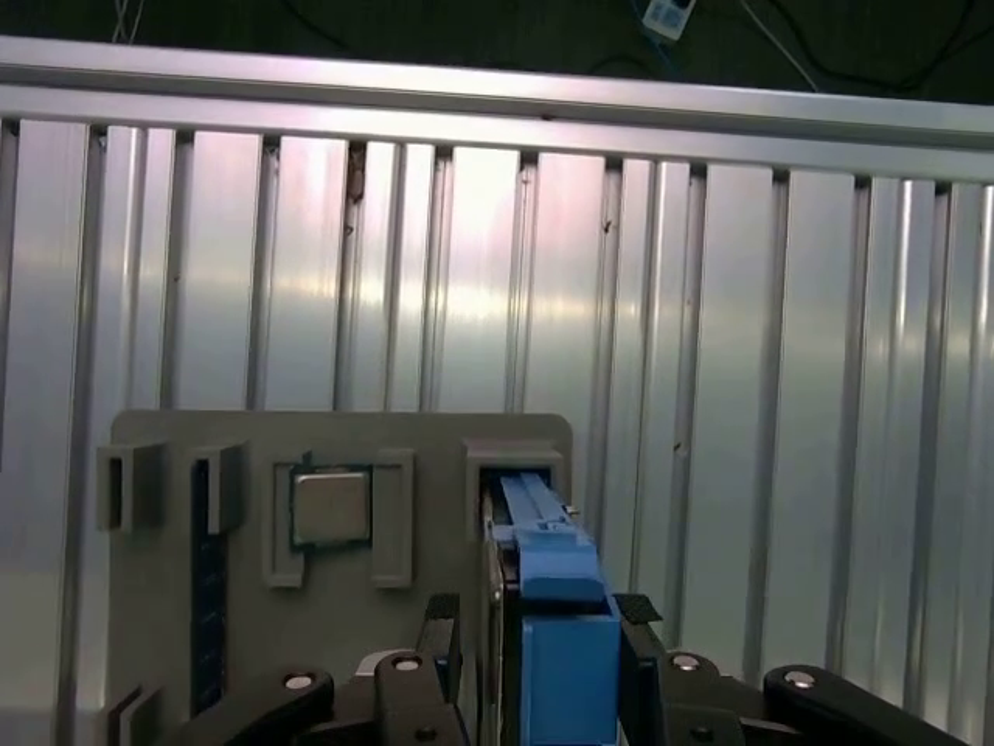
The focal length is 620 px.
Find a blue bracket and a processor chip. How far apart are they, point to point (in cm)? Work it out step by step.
Blue bracket: pixel (559, 623), depth ≈ 12.4 cm
Processor chip: pixel (330, 507), depth ≈ 26.6 cm
Gap across the image ≈ 8.5 cm
Depth gap = 26.6 - 12.4 = 14.2 cm
Total distance = √(gap across the image² + depth gap²) = √(8.5² + 14.2²) = 16.5 cm
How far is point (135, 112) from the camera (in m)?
0.282
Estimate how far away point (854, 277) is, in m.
0.291
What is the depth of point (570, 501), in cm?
28.4
